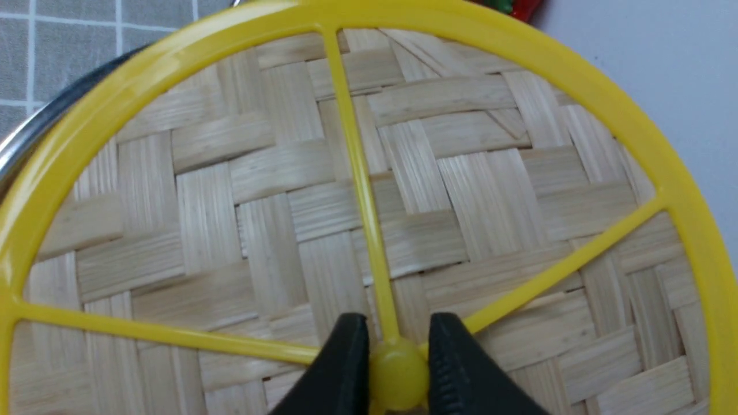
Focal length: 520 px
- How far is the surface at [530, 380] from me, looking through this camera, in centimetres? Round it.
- Roughly 11 centimetres.
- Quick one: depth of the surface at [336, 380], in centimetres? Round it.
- Estimated at 9 centimetres.
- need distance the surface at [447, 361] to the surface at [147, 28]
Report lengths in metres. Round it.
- 0.28 metres or so.
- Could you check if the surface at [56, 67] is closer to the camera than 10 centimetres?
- No
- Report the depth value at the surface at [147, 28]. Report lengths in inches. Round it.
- I'd say 12 inches.
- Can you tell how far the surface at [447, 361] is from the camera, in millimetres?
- Around 94 millimetres.
